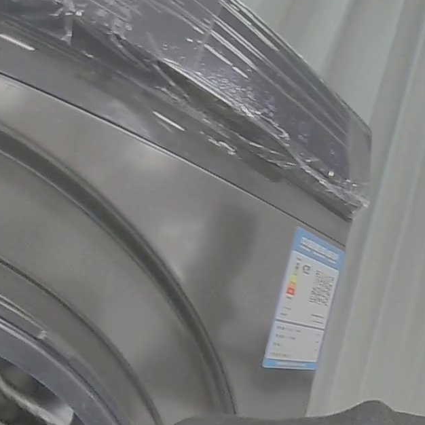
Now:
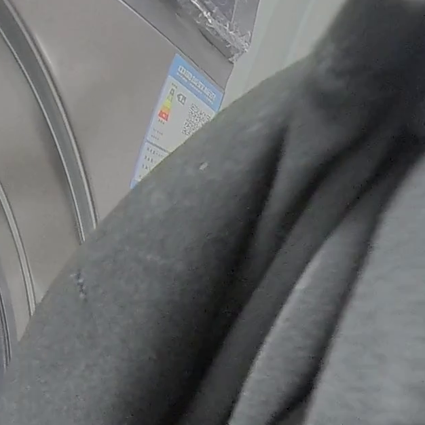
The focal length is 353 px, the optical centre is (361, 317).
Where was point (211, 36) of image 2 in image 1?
[329, 200]
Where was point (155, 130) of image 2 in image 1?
[283, 307]
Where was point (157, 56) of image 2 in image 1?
[280, 235]
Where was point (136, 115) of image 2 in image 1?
[264, 298]
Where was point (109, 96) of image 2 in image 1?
[237, 287]
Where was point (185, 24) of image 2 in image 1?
[302, 194]
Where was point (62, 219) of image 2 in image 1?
[200, 404]
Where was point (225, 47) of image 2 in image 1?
[343, 207]
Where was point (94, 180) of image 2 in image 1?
[229, 368]
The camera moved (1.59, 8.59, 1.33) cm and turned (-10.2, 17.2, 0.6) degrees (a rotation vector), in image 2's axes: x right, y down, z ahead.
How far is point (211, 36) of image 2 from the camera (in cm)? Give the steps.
In image 1: (329, 200)
Lens distortion: too large to triangulate
Estimated depth: about 22.4 cm
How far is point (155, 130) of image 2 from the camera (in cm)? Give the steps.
In image 1: (283, 307)
Lens distortion: too large to triangulate
Estimated depth: about 21.7 cm
